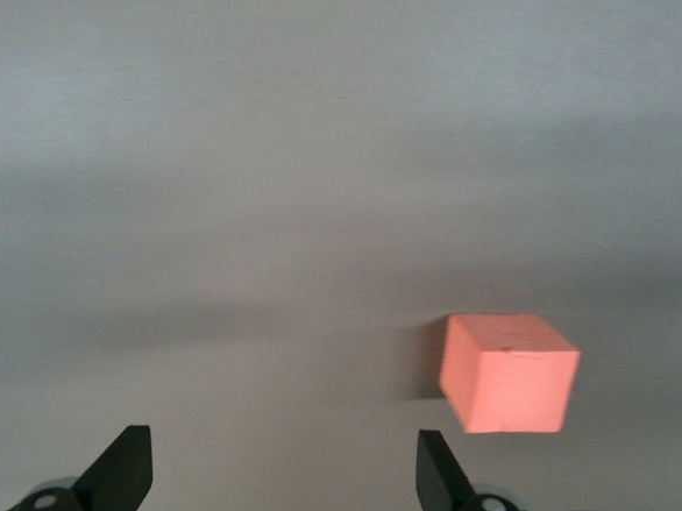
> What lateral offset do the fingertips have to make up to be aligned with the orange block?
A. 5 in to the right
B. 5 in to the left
A
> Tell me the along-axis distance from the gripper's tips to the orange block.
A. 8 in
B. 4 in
B
